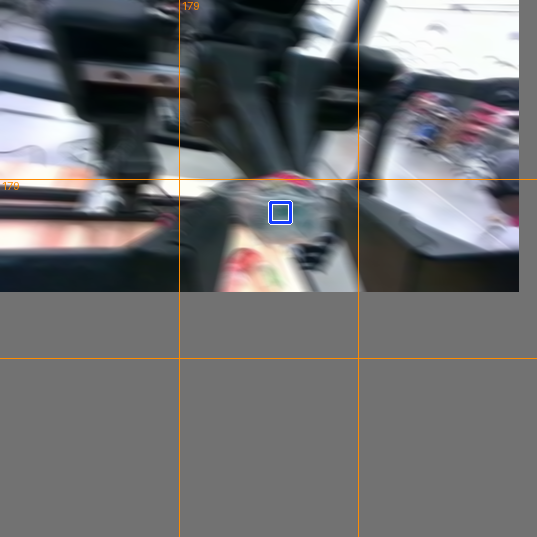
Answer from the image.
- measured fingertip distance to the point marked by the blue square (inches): 0.8
